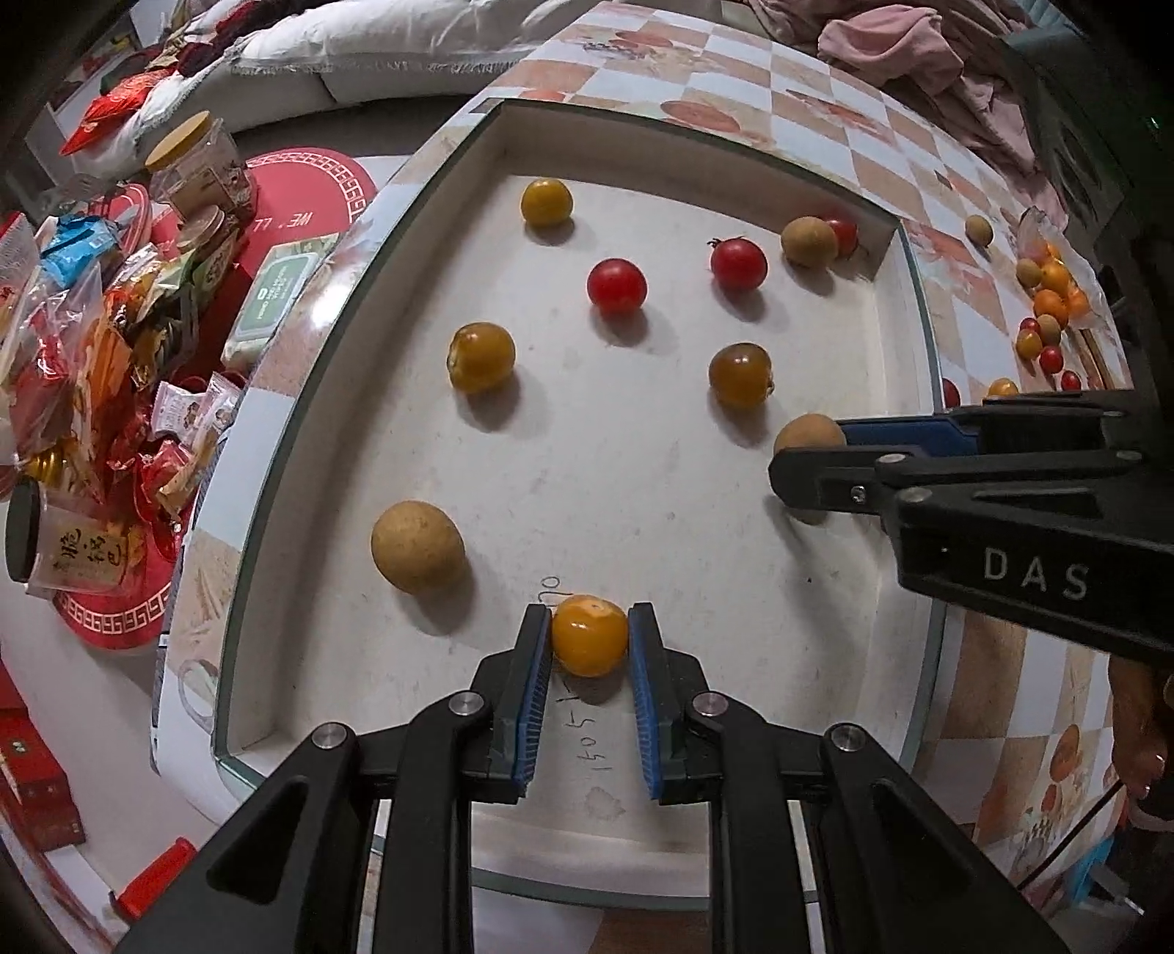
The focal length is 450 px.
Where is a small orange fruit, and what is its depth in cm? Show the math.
Pixel: (588, 637)
Edges: (589, 594), (589, 678)
Span in pixels = 678 - 594 = 84 px
Real span ≈ 2.3 cm
Depth = focal length · real span / span in pixels = 450 · 2.3 / 84 = 12.3 cm
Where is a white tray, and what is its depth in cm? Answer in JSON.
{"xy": [909, 351], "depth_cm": 15.2}
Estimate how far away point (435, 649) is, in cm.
12.7
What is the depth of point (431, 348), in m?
0.15
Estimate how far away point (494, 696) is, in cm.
8.5
